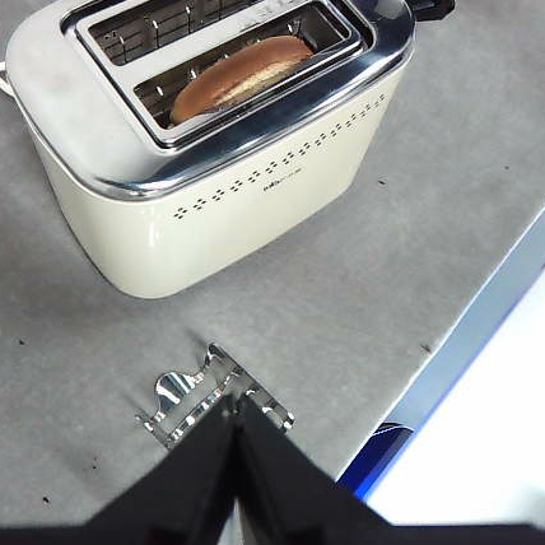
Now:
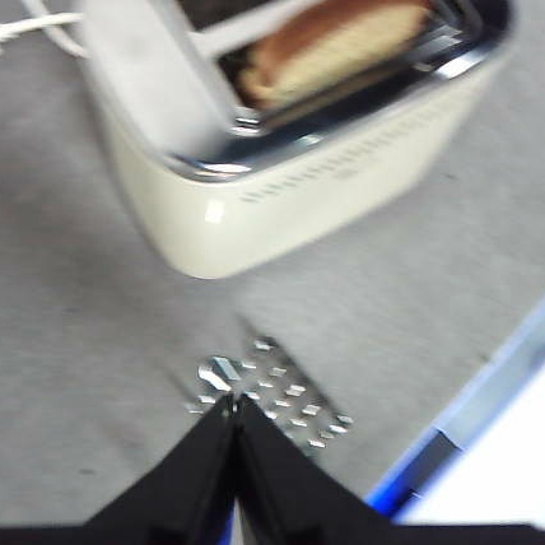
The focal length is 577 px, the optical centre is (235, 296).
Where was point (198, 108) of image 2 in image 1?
[123, 133]
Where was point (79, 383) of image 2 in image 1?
[38, 413]
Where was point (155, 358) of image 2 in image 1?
[112, 380]
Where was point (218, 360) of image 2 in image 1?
[171, 376]
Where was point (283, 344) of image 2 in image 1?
[233, 354]
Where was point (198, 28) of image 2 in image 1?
[119, 64]
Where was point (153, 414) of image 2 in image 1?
[114, 435]
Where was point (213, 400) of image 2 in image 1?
[172, 415]
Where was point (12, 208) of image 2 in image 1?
out of view
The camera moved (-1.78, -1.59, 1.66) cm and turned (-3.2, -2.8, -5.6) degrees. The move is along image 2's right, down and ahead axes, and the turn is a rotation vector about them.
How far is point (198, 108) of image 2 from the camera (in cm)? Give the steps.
In image 1: (123, 133)
Lens distortion: small
Without the rotation = (123, 133) rotated by (3.2, 2.8, 5.6) degrees = (168, 90)
Disparity in x = 168 - 198 = -30 px
Pixels from centre = 168 - 235 = -67 px
Depth = (focal length · move right - pixels from centre · move ahead) / disparity = (577 · (-1.78) - (-67) · 1.66) / (-30) = (-1027.06 - (-111.22)) / (-30) = -915.84 / (-30) = 30.5 cm
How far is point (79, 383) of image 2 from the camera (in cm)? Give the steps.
In image 1: (38, 413)
Lens distortion: small
Without the rotation = (38, 413) rotated by (3.2, 2.8, 5.6) degrees = (62, 360)
Disparity in y = 360 - 383 = -23 px
Pixels from centre = 360 - 296 = 64 px
Depth = (focal length · move down - pixels from centre · move ahead) / disparity = (577 · (-1.59) - 64 · 1.66) / (-23) = (-917.43 - 106.24) / (-23) = -1023.67 / (-23) = 44.5 cm
